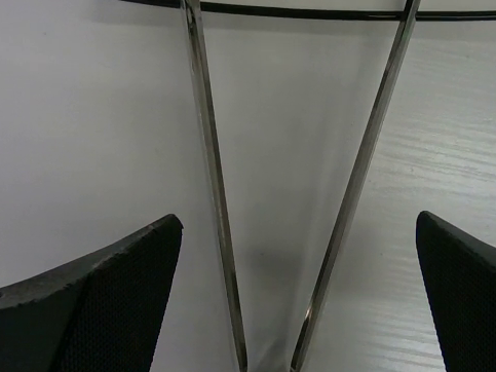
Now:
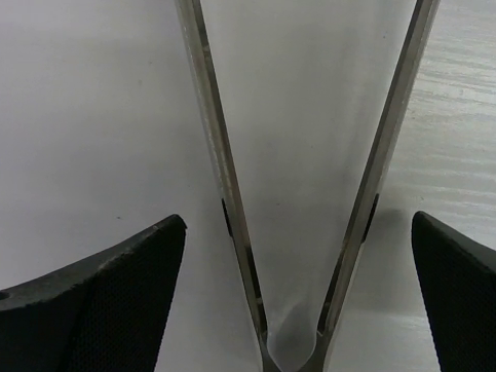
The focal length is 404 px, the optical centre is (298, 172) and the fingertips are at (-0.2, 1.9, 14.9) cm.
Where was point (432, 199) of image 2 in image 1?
[389, 255]
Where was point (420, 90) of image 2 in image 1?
[379, 167]
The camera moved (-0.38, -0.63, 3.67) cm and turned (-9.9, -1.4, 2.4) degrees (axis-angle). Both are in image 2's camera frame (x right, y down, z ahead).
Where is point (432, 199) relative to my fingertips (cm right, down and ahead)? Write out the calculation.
In image 1: (389, 255)
Lens distortion: small
Without the rotation = (389, 255) rotated by (9.9, 1.4, -2.4) degrees = (399, 180)
Shift in x = 399 - 432 = -33 px
Pixels from centre = 399 - 298 = 101 px
Depth = (focal length * move right - pixels from centre * move ahead) / shift = (404 * (-0.38) - 101 * 3.67) / (-33) = (-153.52 - 370.67) / (-33) = -524.19 / (-33) = 15.9 cm
Right of the camera = (x - centre x) * depth / focal length = (432 - 298) * 15.9 / 404 = 5.3 cm
Down from the camera = (y - centre y) * depth / focal length = (199 - 172) * 15.9 / 404 = 1.1 cm
Offset = (right, down, depth) - fingertips = (5.3, 1.1, 15.9) - (-0.2, 1.9, 14.9) = (5.5, -0.8, 1.0) cm
Between the fingers? no
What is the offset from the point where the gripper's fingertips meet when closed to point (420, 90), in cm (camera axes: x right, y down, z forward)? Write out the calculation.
In image 1: (379, 167)
Lens distortion: small
Without the rotation = (379, 167) rotated by (9.9, 1.4, -2.4) degrees = (389, 92)
Shift in x = 389 - 420 = -31 px
Pixels from centre = 389 - 298 = 91 px
Depth = (focal length * move right - pixels from centre * move ahead) / shift = (404 * (-0.38) - 91 * 3.67) / (-31) = (-153.52 - 333.97) / (-31) = -487.49 / (-31) = 15.7 cm
Right of the camera = (x - centre x) * depth / focal length = (420 - 298) * 15.7 / 404 = 4.7 cm
Down from the camera = (y - centre y) * depth / focal length = (90 - 172) * 15.7 / 404 = -3.2 cm
Offset = (right, down, depth) - fingertips = (4.7, -3.2, 15.7) - (-0.2, 1.9, 14.9) = (4.9, -5.1, 0.8) cm
Between the fingers? no
